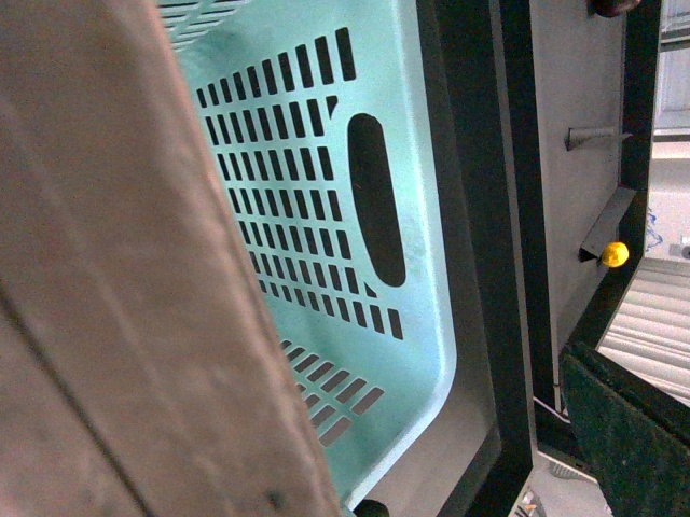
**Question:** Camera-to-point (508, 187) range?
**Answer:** Around 58.1 cm.

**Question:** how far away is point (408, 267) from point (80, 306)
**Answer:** I get 20.9 cm.

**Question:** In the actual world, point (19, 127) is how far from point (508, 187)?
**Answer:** Estimated: 58.9 cm.

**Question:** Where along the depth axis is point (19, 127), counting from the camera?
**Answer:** About 6.5 cm from the camera.

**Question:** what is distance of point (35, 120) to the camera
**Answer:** Looks like 6.6 cm.

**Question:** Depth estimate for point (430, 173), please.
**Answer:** It's roughly 23.7 cm from the lens.

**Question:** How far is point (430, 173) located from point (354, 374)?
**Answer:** About 17.0 cm apart.

